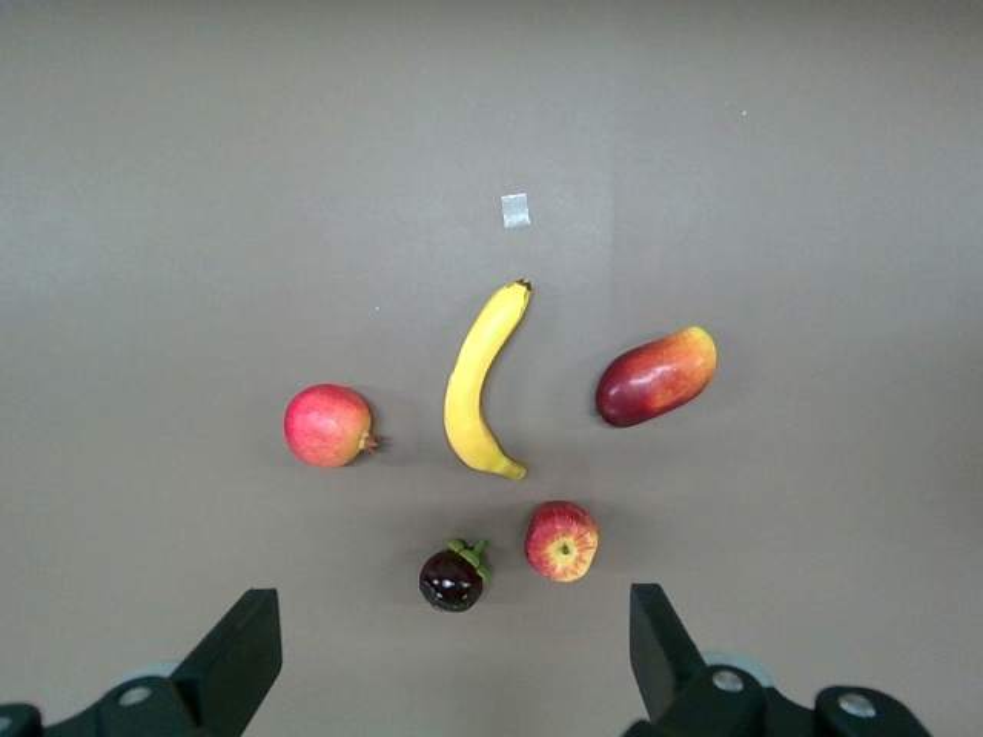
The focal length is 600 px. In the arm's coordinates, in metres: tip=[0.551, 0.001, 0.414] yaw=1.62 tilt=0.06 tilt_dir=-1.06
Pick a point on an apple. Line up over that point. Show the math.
Apple: pixel (564, 541)
Going straight down, the gripper lands at: (508, 389)
Gap right in the image ≈ 0.050 m
Gap up in the image ≈ -0.130 m
Image right, in the arm's axes = (cos(yaw), sin(yaw)) = (cos(1.62), sin(1.62)) = (-0.049, 0.999)
Image up, in the arm's axes = (-sin(yaw), cos(yaw)) = (-0.999, -0.049)
Move = gap right × image right + gap up × image up = 0.050 × (-0.049, 0.999) + (-0.130) × (-0.999, -0.049) = (0.127, 0.056) m
New position = tip + move = (0.551, 0.001) + (0.127, 0.056) = (0.678, 0.057) m
Length of the move = √(0.127² + 0.056²) = 0.139 m
Lined up to begin with (within 0.02 m)? 0.139 ≥ 0.02, so no
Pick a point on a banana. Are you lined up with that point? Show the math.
Banana: pixel (479, 383)
Going straight down, the gripper lands at: (508, 389)
Gap right in the image ≈ -0.027 m
Gap up in the image ≈ 0.010 m
Image right, in the arm's axes = (cos(yaw), sin(yaw)) = (cos(1.62), sin(1.62)) = (-0.049, 0.999)
Image up, in the arm's axes = (-sin(yaw), cos(yaw)) = (-0.999, -0.049)
Move = gap right × image right + gap up × image up = -0.027 × (-0.049, 0.999) + 0.010 × (-0.999, -0.049) = (-0.009, -0.027) m
New position = tip + move = (0.551, 0.001) + (-0.009, -0.027) = (0.542, -0.026) m
Length of the move = √((-0.009)² + (-0.027)²) = 0.028 m
Lined up (within 0.02 m)? 0.028 ≥ 0.02, so no
